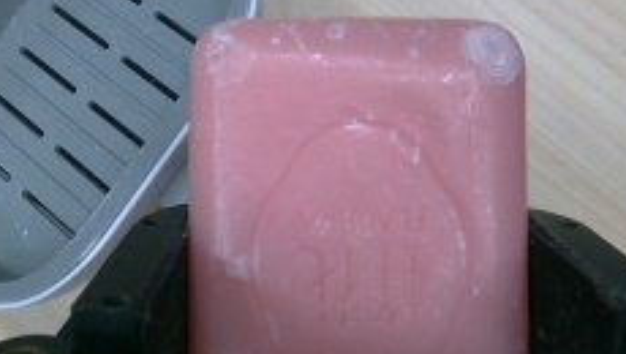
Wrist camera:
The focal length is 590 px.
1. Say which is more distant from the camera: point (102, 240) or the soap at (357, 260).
point (102, 240)
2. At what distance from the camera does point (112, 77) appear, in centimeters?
17.9 centimeters
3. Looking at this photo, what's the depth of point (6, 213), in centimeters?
17.6 centimeters
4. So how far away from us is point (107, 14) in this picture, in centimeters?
18.2 centimeters
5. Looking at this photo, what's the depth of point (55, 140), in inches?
7.0 inches
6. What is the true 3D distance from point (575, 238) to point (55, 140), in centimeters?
14.9 centimeters
